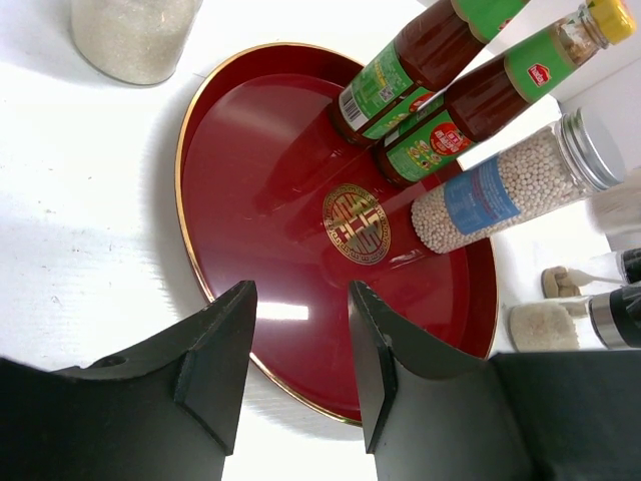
To line up with the red tray at (287, 207), the gripper must shift left.
The left/right gap between the gripper fingers and the gold emblem at (357, 224) measures 40 millimetres right.
